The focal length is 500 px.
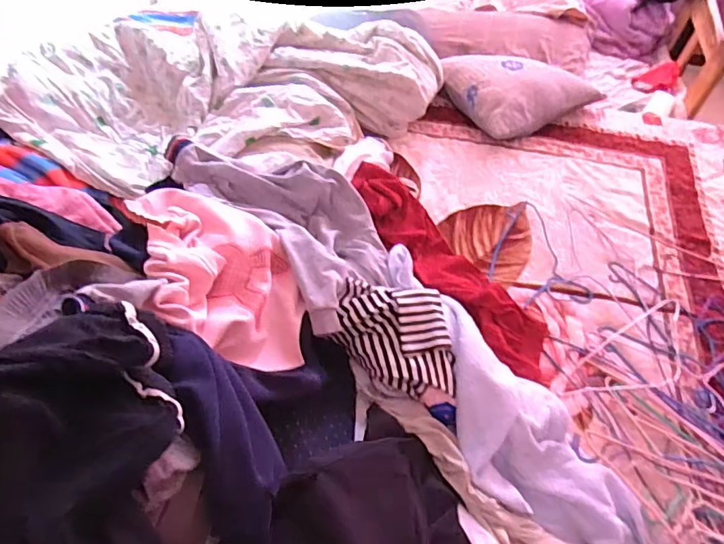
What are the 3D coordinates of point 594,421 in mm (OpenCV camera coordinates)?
(448, 288, 961)

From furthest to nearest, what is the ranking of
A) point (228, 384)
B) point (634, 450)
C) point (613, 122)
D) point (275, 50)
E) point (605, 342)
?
point (613, 122) > point (275, 50) > point (605, 342) > point (634, 450) > point (228, 384)

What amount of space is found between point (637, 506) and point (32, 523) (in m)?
0.860

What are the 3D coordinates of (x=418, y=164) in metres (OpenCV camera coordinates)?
(0.158, -0.299, 1.391)

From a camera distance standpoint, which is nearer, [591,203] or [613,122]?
[591,203]

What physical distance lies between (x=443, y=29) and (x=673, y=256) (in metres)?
1.127

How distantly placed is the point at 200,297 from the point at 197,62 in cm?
79.8

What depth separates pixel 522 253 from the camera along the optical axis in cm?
121.4

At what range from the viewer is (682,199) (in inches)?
53.72

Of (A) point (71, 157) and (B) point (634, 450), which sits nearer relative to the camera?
(B) point (634, 450)

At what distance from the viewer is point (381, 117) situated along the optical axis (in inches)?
54.50

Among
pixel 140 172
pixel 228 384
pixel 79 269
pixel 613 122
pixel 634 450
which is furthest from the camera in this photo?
pixel 613 122

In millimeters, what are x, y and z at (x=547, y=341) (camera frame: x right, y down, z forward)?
(396, 147, 1065)

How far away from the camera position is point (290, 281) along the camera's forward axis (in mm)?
886

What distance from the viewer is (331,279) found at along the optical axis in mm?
875

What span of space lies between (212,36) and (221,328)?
3.024 feet

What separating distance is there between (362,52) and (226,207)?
727 millimetres

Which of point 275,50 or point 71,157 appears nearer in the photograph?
point 71,157

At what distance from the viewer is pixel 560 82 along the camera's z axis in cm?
153.9

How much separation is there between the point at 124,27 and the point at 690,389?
1.653 m

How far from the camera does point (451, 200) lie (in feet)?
4.317

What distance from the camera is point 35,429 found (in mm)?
437

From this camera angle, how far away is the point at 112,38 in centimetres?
137.0
